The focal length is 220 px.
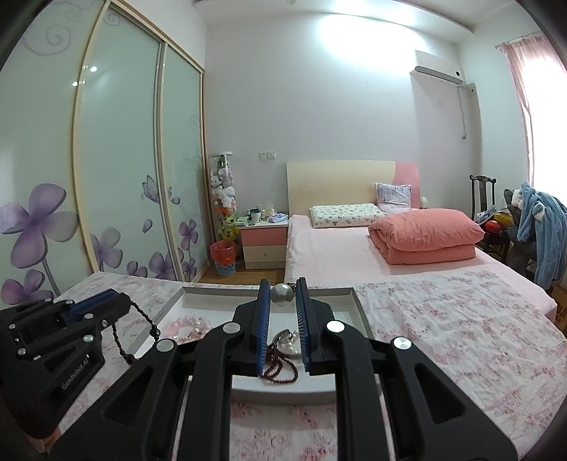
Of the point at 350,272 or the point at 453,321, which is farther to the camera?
the point at 350,272

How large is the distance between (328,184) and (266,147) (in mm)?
750

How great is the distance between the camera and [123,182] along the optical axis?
1.049 meters

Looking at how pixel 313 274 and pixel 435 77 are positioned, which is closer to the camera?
pixel 313 274

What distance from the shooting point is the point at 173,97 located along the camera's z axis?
4.796 feet

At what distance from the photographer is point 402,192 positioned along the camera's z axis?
79.15 inches

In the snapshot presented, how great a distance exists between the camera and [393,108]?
1.941 metres

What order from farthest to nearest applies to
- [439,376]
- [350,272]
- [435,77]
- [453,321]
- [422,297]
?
1. [435,77]
2. [350,272]
3. [422,297]
4. [453,321]
5. [439,376]

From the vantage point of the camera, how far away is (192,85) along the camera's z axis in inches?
69.20

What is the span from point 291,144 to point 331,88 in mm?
793

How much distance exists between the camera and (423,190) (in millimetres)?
2150

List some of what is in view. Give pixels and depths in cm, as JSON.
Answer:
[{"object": "silver ball", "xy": [282, 293], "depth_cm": 11.9}]

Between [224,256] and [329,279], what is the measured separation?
123.4cm

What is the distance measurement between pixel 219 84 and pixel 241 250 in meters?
1.882

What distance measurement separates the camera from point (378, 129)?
6.651ft

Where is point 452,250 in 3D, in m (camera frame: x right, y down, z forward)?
(0.997, 0.120, 1.001)

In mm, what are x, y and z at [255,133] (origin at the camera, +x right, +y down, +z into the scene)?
(-287, -1008, 2129)

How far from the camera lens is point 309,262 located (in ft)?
4.097
